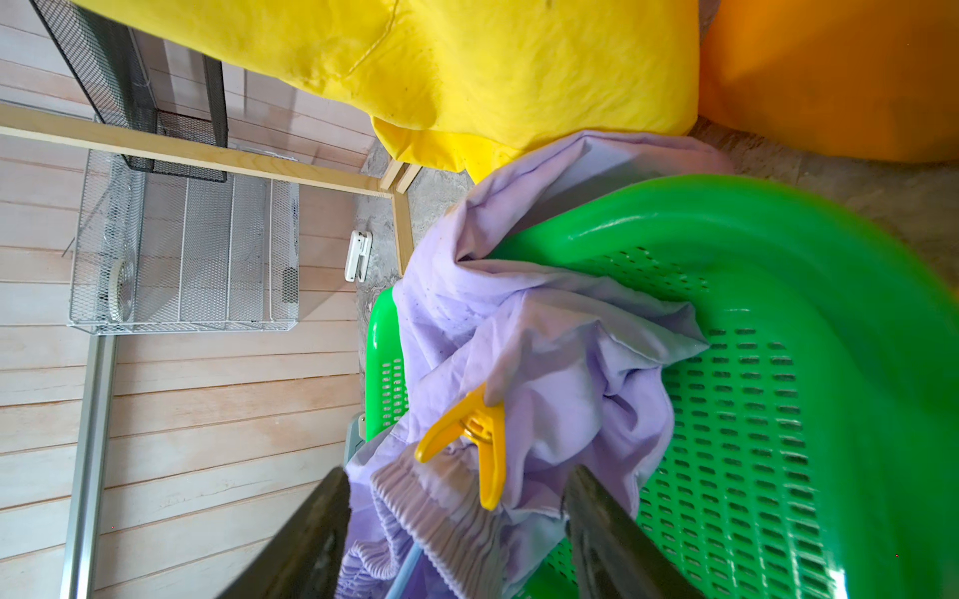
How far in front of the tool tip does the yellow clothespin @ (474, 421) sit along the gripper's axis, ignoring sideways offset? Measure in metres. -> around 0.030 meters
From where the fingers are now, what move reaches the green basket @ (800, 493)? Give all three directions. Measure in metres. -> right: 0.151 meters / down: 0.053 meters / forward: 0.035 meters
How far do I shift left or right to line up with the yellow clothespin @ (474, 421)? Measure in metres. -> right: 0.004 meters
